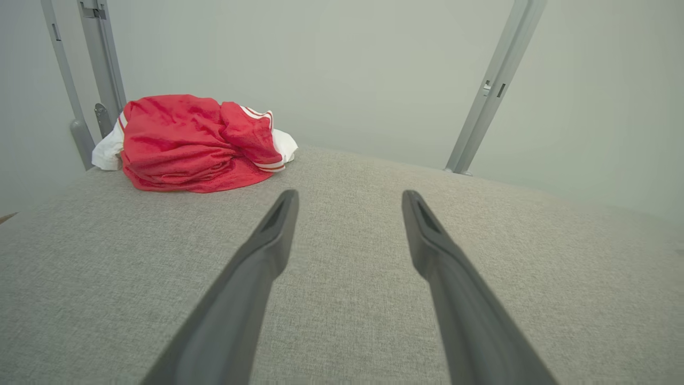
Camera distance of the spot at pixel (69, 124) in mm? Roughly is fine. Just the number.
602
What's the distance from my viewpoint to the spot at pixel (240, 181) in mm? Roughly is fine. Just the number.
312
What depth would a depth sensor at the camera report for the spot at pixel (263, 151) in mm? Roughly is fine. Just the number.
313
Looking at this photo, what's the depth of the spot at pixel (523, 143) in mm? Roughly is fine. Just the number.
736
